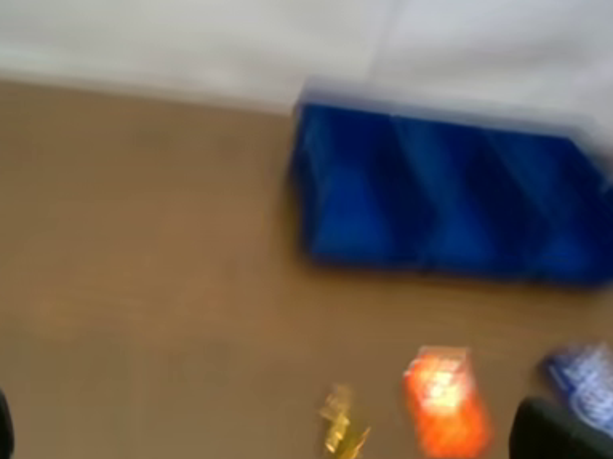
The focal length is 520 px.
How far must the jaws travel forward to reach the level of the blue packet at column 583, row 368, in centimeters? A rough figure will do. About 23 centimetres
L/R offset to the blue packet at column 583, row 368 from the tips, in centimeters? A rough figure will do. 23 centimetres right
Which way, and how far, should the hand shift sideways to be centered on the blue tray at column 408, row 200, in centimeters? A rough figure will do. 11 centimetres right
Check whether the small orange plastic candy box at column 444, row 400 sits less than 12 centimetres away from the jaw tips. Return a boolean. False
